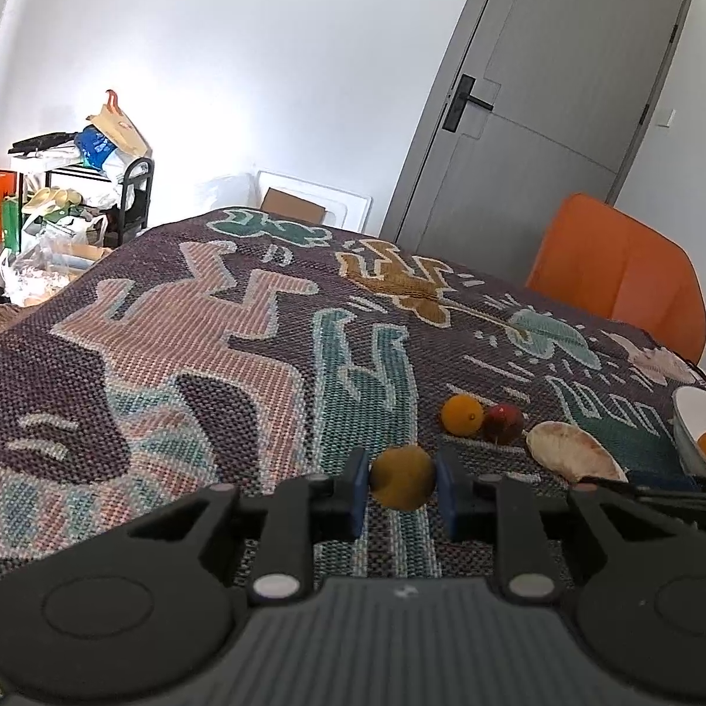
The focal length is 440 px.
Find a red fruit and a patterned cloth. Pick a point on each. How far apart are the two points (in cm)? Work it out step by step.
Red fruit: pixel (502, 425), depth ~ 24.9 cm
Patterned cloth: pixel (242, 348), depth ~ 24.8 cm
Difference in the image plane ~ 16.1 cm
Depth difference = 24.9 - 24.8 = 0.1 cm
Distance = sqrt(difference in the image plane**2 + depth difference**2) = sqrt(16.1**2 + 0.1**2) = 16.1 cm
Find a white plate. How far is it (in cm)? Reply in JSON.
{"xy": [701, 412], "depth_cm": 35.8}
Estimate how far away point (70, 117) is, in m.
1.283
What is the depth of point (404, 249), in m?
0.510
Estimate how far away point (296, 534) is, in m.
0.076
